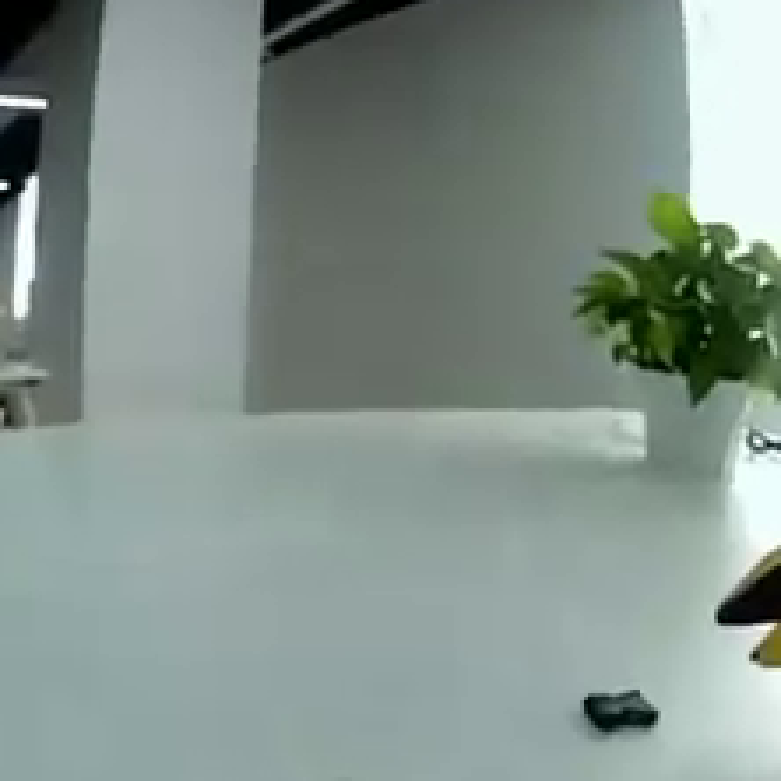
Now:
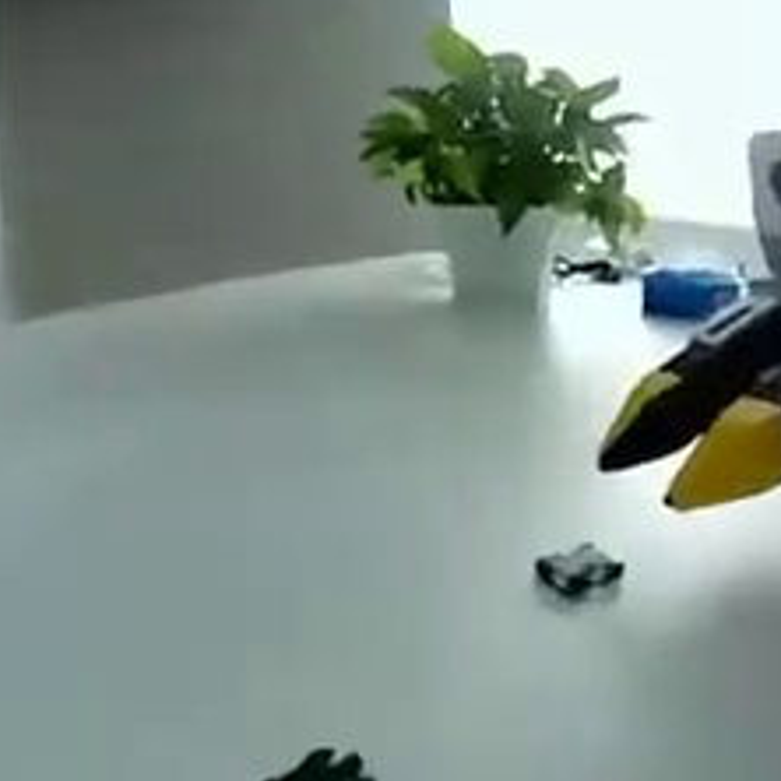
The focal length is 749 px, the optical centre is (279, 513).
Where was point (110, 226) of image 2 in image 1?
[349, 333]
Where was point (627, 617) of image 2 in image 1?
[657, 760]
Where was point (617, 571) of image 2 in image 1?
[653, 717]
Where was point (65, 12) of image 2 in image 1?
[327, 114]
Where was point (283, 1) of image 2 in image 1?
[534, 136]
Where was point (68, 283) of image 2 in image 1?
[305, 382]
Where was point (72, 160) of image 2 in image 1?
[321, 261]
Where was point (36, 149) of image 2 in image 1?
[289, 245]
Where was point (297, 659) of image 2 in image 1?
[363, 729]
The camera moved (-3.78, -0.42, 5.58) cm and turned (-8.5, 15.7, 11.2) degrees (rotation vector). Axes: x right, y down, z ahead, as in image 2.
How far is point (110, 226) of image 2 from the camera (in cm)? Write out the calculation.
Same point in image 1: (349, 333)
Lens distortion: too large to triangulate
Estimated depth ≈ 276.7 cm
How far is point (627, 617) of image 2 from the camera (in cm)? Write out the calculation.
Same point in image 1: (657, 760)
Lens distortion: too large to triangulate
Estimated depth ≈ 22.3 cm
